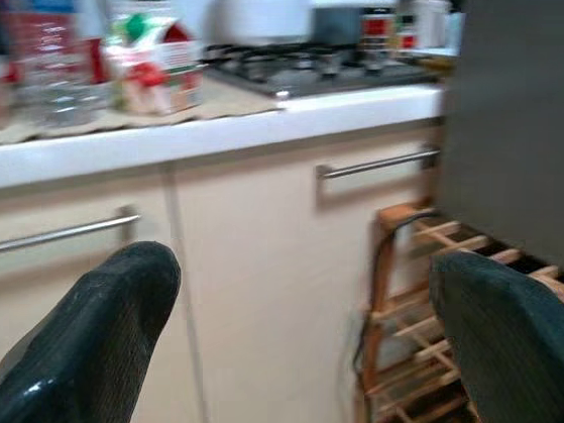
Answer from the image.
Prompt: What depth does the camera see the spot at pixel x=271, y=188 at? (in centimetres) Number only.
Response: 53.9

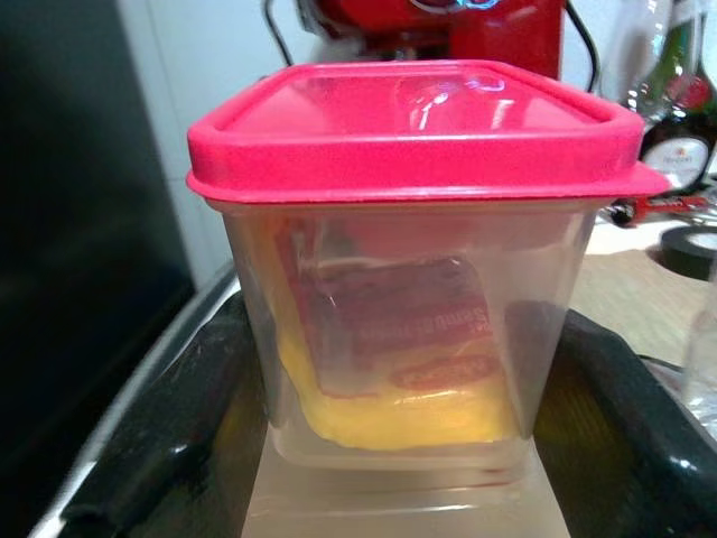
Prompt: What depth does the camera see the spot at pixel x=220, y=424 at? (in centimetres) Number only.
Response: 5.9

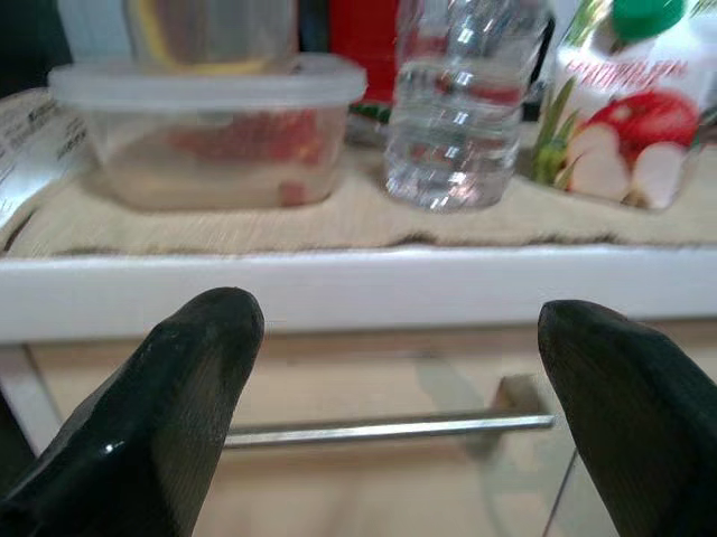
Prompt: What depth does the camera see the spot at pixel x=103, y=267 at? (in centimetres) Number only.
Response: 17.4

